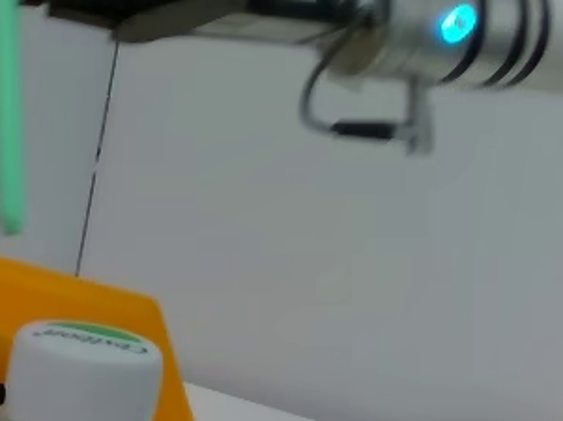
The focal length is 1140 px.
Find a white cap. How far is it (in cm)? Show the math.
Pixel: (81, 380)
Edges: (8, 368), (156, 399)
Apparent size = sqrt((156 - 8)^2 + (399 - 368)^2) = 151 px
Actual size: about 3.1 cm
Depth = focal length * actual size / apparent size = 1140 * 3.1 / 151 = 23.4 cm
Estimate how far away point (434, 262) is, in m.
0.858
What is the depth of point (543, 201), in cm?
83.8
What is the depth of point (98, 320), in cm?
59.1
